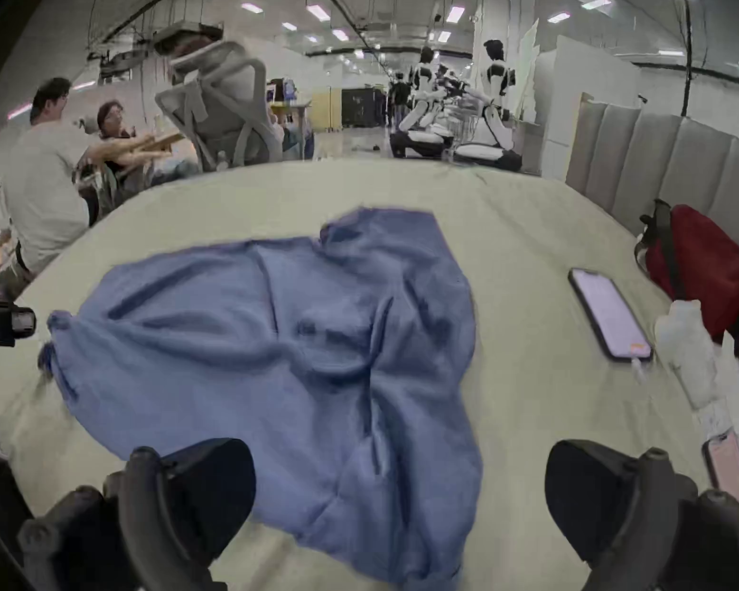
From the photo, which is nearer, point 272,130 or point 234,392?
point 234,392

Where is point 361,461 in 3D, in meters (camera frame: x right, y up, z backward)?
(-0.007, -0.103, -0.148)

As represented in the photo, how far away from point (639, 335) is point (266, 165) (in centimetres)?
116.0

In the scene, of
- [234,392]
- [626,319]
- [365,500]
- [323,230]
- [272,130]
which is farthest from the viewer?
[272,130]

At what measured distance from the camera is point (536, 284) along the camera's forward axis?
302mm

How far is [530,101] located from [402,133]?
1.660 m

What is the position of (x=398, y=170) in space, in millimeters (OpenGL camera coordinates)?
(77, 365, -738)

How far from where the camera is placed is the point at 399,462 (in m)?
0.148

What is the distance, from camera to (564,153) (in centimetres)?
205.9

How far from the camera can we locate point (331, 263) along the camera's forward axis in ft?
1.068

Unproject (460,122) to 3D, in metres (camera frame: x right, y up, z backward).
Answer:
(1.160, 2.386, -3.059)

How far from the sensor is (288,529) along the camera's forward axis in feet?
0.393

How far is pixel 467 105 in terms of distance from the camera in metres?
2.627

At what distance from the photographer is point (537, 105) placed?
7.114ft

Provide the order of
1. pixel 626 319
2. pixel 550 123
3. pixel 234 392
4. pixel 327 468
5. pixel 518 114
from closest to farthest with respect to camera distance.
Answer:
pixel 327 468, pixel 234 392, pixel 626 319, pixel 550 123, pixel 518 114

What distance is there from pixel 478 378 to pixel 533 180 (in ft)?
2.781

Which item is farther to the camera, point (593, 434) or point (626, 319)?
point (626, 319)

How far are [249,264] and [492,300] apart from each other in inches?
12.10

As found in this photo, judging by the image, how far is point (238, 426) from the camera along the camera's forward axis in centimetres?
17.5

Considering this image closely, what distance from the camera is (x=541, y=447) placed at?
0.151 metres

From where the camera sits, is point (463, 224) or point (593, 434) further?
point (463, 224)

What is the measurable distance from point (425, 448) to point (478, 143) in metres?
3.123

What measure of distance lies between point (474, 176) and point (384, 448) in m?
0.782
